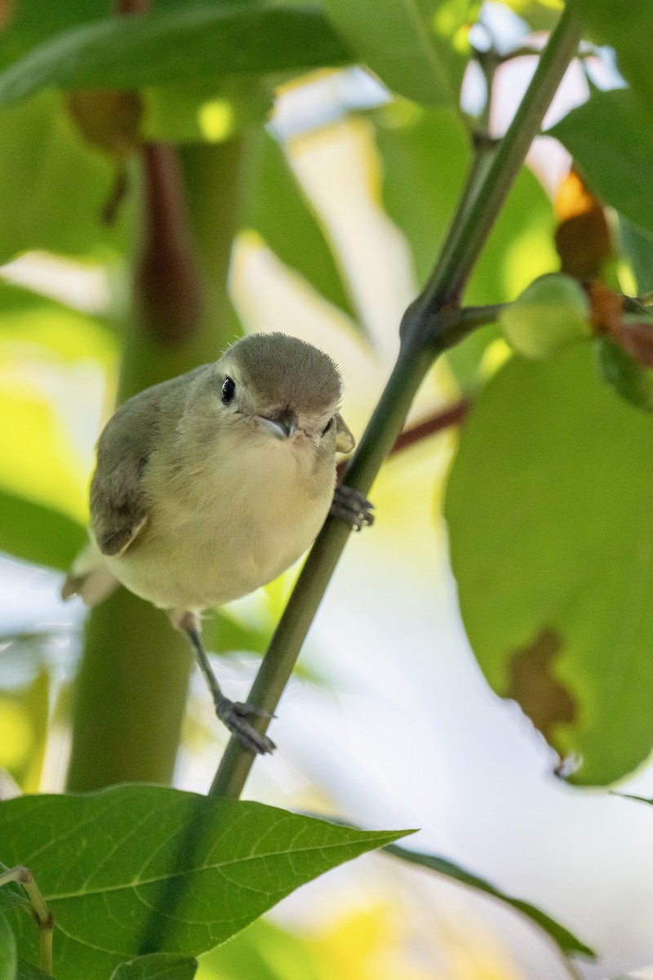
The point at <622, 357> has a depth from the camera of 9.4 in.
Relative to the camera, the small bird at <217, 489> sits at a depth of 15.2 in.
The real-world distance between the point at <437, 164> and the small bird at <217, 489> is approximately 4.0 in.
